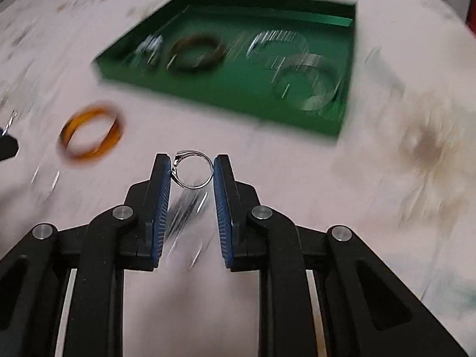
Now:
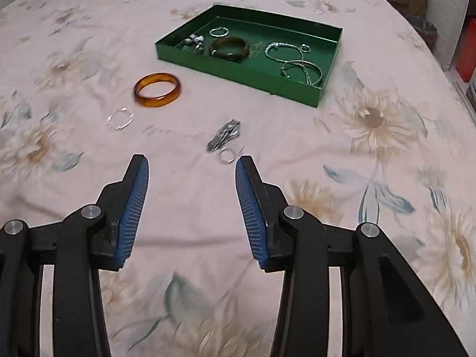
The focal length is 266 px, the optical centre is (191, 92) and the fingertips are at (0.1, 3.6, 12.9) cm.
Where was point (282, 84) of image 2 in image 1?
[279, 102]
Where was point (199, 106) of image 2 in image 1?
[148, 152]
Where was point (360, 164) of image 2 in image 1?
[416, 240]
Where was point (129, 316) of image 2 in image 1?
out of view
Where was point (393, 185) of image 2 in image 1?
[460, 265]
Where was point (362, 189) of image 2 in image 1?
[421, 288]
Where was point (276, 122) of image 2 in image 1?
[272, 178]
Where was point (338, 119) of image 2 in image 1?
[375, 159]
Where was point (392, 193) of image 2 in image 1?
[458, 279]
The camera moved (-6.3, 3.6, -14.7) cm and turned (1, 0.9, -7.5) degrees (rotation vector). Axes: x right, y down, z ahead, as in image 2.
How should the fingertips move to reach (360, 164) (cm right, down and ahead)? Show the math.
In image 1: (416, 240)
Lens distortion: too large to triangulate
Depth ~ 25.3 cm
Right of the camera ~ 19.5 cm
Down from the camera ~ 8.3 cm
From the fingertips = (right, down, depth) - fingertips = (19.5, 8.3, 25.3) - (0.1, 3.6, 12.9) = (19.4, 4.7, 12.4) cm
If I closed now, would that point be between the fingertips? no
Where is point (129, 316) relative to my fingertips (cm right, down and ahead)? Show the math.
In image 1: out of view, so can't triangulate
Depth ~ 16.7 cm
Right of the camera ~ -5.6 cm
Down from the camera ~ 19.9 cm
From the fingertips = (right, down, depth) - fingertips = (-5.6, 19.9, 16.7) - (0.1, 3.6, 12.9) = (-5.7, 16.3, 3.8) cm
If I closed now, would that point be between the fingertips? no
